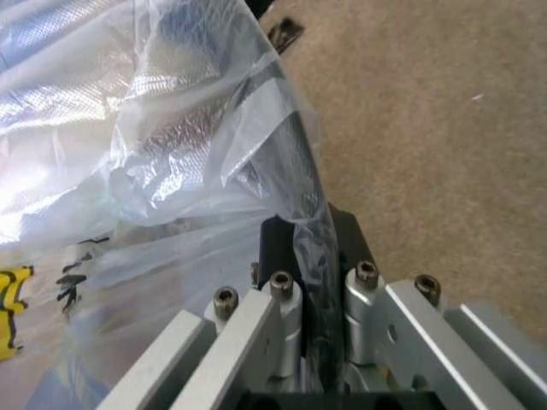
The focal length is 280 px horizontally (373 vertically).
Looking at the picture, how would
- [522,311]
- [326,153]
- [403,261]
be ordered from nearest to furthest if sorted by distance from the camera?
[522,311] → [403,261] → [326,153]

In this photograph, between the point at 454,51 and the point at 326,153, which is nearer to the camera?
the point at 454,51

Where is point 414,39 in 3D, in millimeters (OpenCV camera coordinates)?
(180, -157, 342)

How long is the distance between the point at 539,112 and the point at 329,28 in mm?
259

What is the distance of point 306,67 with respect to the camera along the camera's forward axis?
0.426m

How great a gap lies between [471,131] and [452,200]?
0.059 metres

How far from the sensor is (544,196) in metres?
0.261

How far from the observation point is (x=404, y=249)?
32.9cm

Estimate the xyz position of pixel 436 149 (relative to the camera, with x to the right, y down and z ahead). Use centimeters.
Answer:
(19.3, -5.0, 31.9)

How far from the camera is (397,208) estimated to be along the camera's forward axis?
1.108 ft

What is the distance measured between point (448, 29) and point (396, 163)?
0.129m

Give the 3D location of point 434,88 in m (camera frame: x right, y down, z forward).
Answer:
(0.195, -0.106, 0.324)

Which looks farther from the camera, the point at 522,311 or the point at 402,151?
the point at 402,151

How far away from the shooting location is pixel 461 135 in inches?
11.97

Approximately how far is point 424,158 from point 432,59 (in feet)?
0.296

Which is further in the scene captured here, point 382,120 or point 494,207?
point 382,120

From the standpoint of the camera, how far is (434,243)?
312 millimetres

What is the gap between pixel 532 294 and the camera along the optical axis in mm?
260

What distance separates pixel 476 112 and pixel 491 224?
0.092 m

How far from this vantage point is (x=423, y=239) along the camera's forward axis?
1.046ft

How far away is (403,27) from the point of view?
349 mm

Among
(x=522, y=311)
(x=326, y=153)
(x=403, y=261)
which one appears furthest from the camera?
(x=326, y=153)
